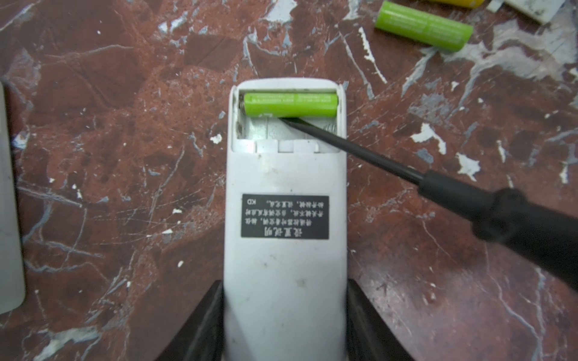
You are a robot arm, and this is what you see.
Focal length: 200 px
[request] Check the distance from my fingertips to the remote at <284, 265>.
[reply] 21mm
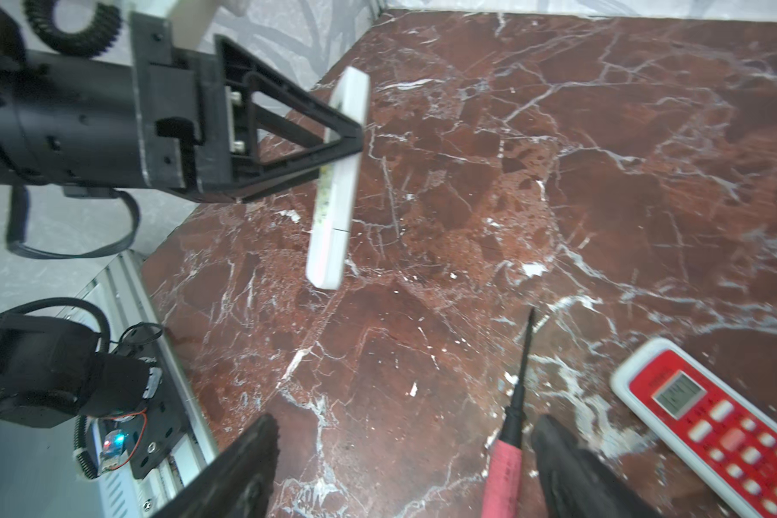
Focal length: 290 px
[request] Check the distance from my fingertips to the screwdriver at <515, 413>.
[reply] 171mm
